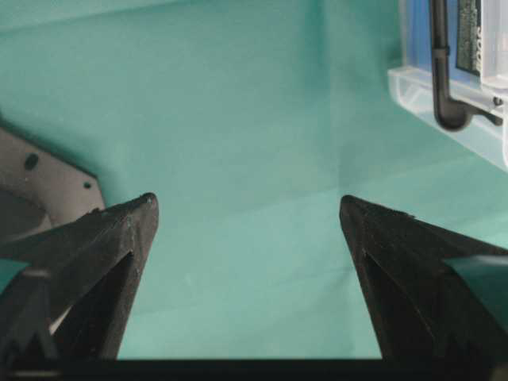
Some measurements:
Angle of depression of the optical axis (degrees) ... 64
